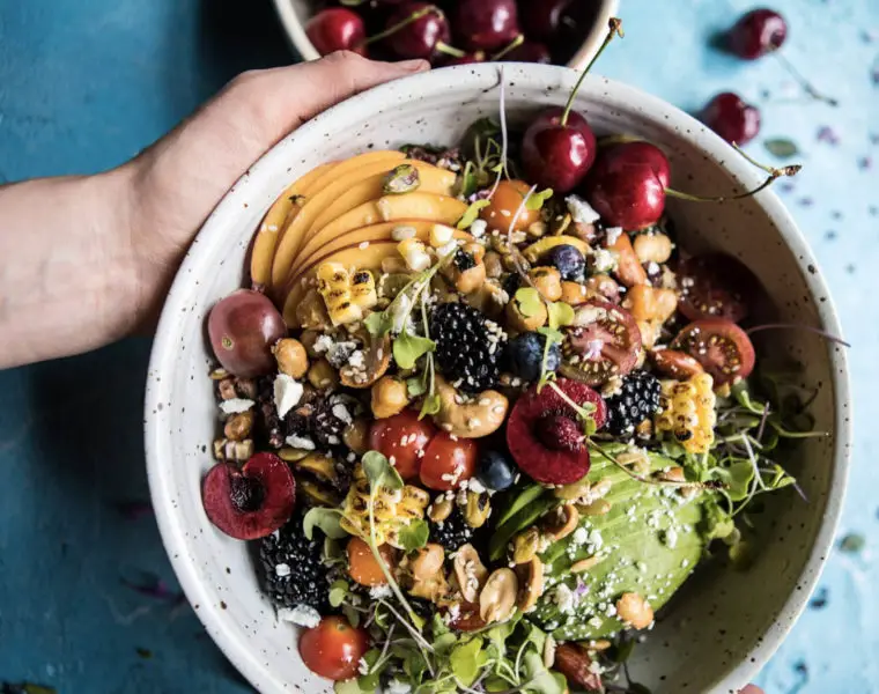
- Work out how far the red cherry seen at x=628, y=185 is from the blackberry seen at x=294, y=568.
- 15 centimeters
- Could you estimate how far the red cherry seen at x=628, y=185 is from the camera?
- 38 centimeters
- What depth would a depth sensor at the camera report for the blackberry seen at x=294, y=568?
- 38 centimeters
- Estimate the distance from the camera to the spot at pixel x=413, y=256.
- 36 centimeters
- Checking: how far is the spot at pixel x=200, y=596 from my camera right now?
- 37 centimeters
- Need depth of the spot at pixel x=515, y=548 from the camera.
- 37 centimeters
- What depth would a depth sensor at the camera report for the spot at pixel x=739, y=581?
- 41 centimeters
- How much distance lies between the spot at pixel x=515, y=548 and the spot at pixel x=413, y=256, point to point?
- 9 centimeters
